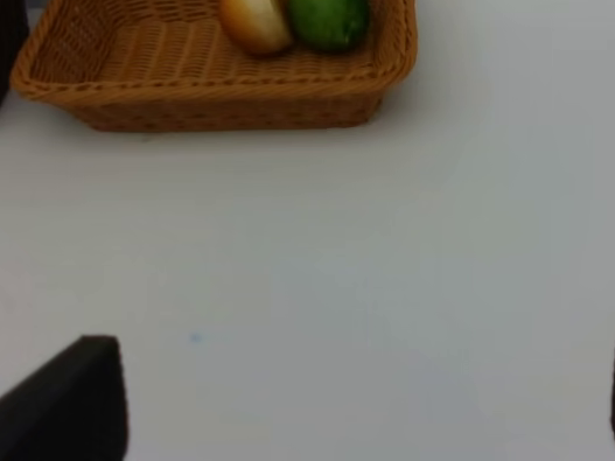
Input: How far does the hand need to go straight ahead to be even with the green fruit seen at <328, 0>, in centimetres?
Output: 43.6 centimetres more.
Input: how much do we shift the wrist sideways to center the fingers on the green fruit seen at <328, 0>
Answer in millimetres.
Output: From here, 14 millimetres left.
